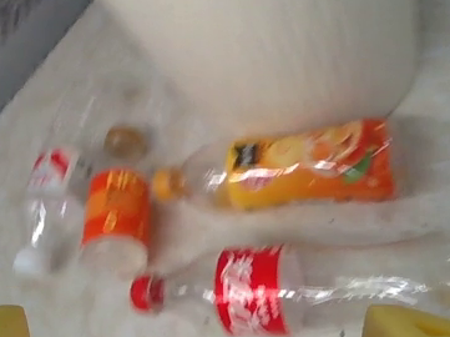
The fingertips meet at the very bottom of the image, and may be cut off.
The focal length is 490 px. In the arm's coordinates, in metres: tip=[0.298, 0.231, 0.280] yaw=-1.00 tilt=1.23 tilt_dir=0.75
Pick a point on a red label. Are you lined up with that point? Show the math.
Red label: pixel (247, 272)
Where the gripper would land if lowered vertically: below the image
Gap right in the image: about -0.060 m
Gap up in the image: about 0.119 m
Image right, in the arm's axes = (cos(yaw), sin(yaw)) = (cos(-1.00), sin(-1.00)) = (0.540, -0.841)
Image up, in the arm's axes = (-sin(yaw), cos(yaw)) = (0.841, 0.540)
Move = gap right * image right + gap up * image up = -0.060 * (0.540, -0.841) + 0.119 * (0.841, 0.540) = (0.068, 0.115) m
Target = tip + move = (0.298, 0.231) + (0.068, 0.115) = (0.366, 0.346) m
Length of the move = sqrt(0.068^2 + 0.115^2) = 0.134 m
Lined up (within 0.02 m)? 0.134 >= 0.02, so no
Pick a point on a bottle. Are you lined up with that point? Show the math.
Bottle: pixel (283, 288)
Where the gripper would land if lowered vertically: below the image
Gap right in the image: about -0.038 m
Gap up in the image: about 0.105 m
Image right, in the arm's axes = (cos(yaw), sin(yaw)) = (cos(-1.00), sin(-1.00)) = (0.540, -0.841)
Image up, in the arm's axes = (-sin(yaw), cos(yaw)) = (0.841, 0.540)
Move = gap right * image right + gap up * image up = -0.038 * (0.540, -0.841) + 0.105 * (0.841, 0.540) = (0.068, 0.089) m
Target = tip + move = (0.298, 0.231) + (0.068, 0.089) = (0.366, 0.320) m
Length of the move = sqrt(0.068^2 + 0.089^2) = 0.112 m
Lined up (within 0.02 m)? 0.112 >= 0.02, so no
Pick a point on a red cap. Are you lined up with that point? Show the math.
Red cap: pixel (147, 287)
Where the gripper would land if lowered vertically: below the image
Gap right in the image: about -0.145 m
Gap up in the image: about 0.133 m
Image right, in the arm's axes = (cos(yaw), sin(yaw)) = (cos(-1.00), sin(-1.00)) = (0.540, -0.841)
Image up, in the arm's axes = (-sin(yaw), cos(yaw)) = (0.841, 0.540)
Move = gap right * image right + gap up * image up = -0.145 * (0.540, -0.841) + 0.133 * (0.841, 0.540) = (0.034, 0.194) m
Target = tip + move = (0.298, 0.231) + (0.034, 0.194) = (0.332, 0.425) m
Length of the move = sqrt(0.034^2 + 0.194^2) = 0.197 m
Lined up (within 0.02 m)? 0.197 >= 0.02, so no
